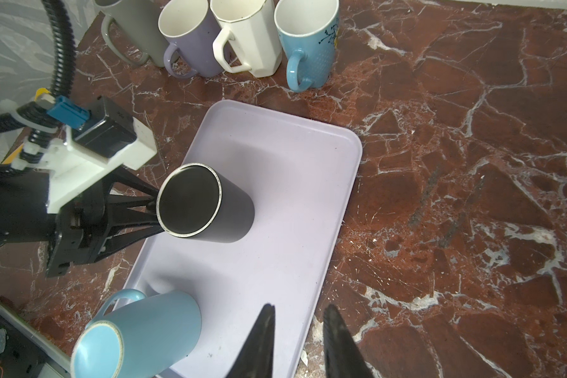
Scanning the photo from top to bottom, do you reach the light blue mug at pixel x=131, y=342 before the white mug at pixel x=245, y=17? no
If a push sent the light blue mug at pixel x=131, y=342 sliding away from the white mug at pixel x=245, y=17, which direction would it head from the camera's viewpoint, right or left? left
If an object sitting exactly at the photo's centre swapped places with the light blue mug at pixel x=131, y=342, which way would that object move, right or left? left
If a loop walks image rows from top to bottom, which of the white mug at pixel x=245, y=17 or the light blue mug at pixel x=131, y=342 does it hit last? the light blue mug
